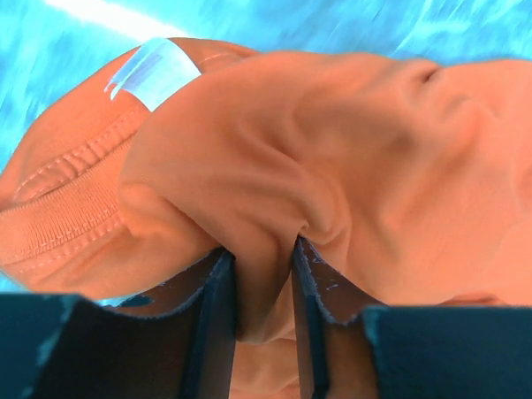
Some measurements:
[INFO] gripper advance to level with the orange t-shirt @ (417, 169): 3.5 cm.
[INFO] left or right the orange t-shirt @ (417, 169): Right.
